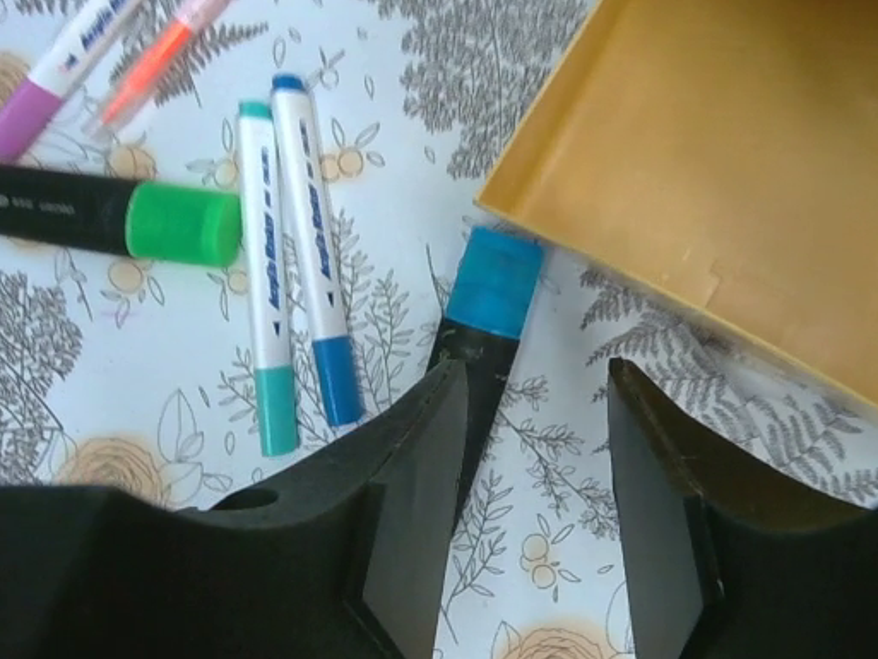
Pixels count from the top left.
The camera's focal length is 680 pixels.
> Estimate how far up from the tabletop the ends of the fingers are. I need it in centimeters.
approximately 8.5 cm
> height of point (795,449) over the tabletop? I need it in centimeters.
approximately 0.0 cm
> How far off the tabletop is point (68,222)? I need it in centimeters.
approximately 1.6 cm
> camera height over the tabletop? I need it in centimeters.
approximately 23.5 cm
